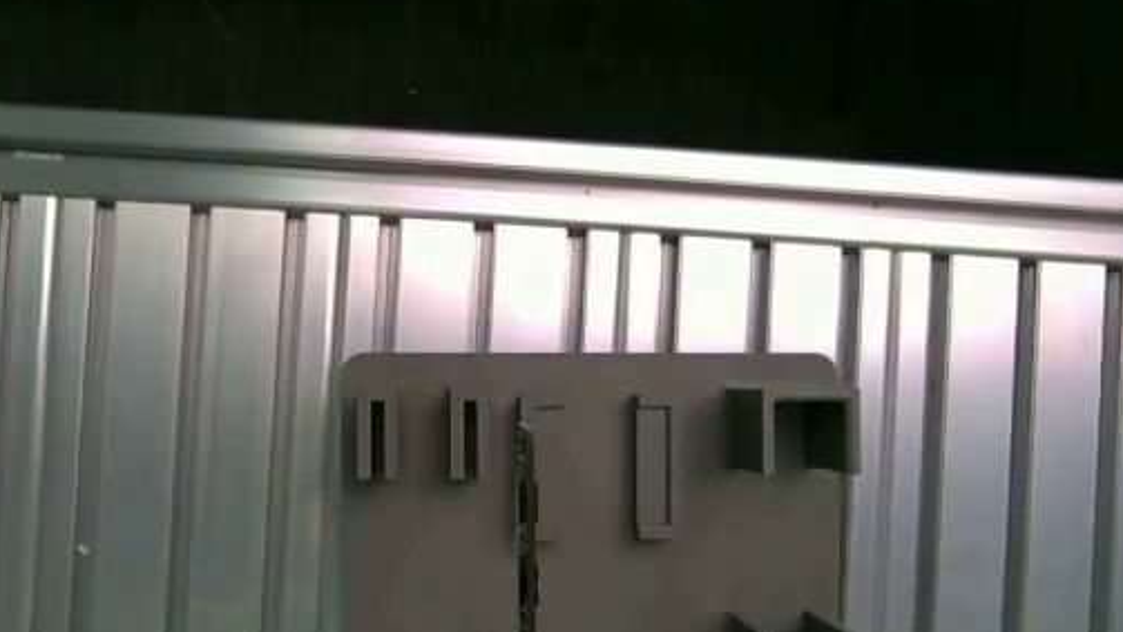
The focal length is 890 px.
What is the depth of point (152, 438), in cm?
36.5
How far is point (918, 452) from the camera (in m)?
0.380
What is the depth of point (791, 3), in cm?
122.0
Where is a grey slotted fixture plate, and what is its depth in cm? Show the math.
Position in the image: (690, 472)
Opposite edges: (344, 588), (838, 588)
Apparent size = 838 - 344 = 494 px
Real size ≈ 20.7 cm
Distance = focal length * real size / apparent size = 890 * 20.7 / 494 = 37.3 cm
